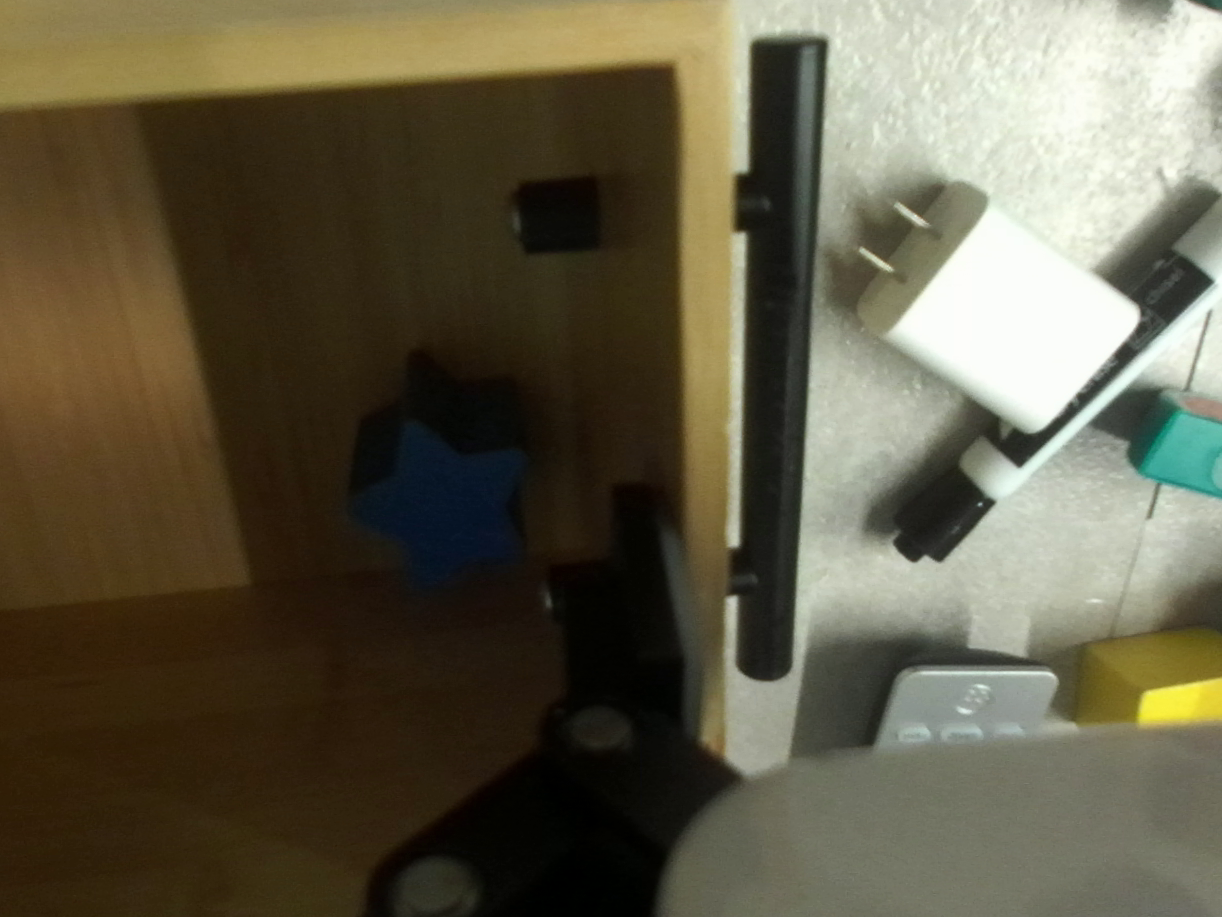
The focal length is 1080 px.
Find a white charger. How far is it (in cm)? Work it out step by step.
Pixel: (984, 303)
Edge pixels: (902, 243), (1089, 380)
Size in pixels = √((1089 − 902)² + (380 − 243)²) = 232 px
Real size ≈ 5.8 cm
Distance from the camera = focal length × real size ÷ size in pixels = 1080 × 5.8 ÷ 232 = 27.0 cm
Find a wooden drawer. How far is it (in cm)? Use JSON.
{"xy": [71, 217], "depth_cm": 23.5}
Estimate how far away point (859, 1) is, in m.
0.244
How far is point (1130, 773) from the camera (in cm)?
8.3
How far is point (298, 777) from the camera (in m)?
0.226
